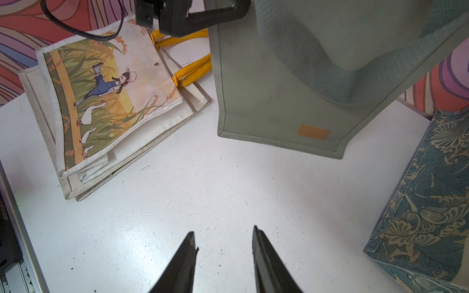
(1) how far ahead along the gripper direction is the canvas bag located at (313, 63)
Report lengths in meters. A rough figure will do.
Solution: about 0.14 m
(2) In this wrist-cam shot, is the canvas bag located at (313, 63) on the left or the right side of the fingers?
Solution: right
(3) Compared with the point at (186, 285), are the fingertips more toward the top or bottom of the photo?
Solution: top
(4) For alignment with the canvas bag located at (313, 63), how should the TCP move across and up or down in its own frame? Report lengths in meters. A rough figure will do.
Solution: right: 0.10 m, up: 0.08 m
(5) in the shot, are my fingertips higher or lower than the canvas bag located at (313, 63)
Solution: lower
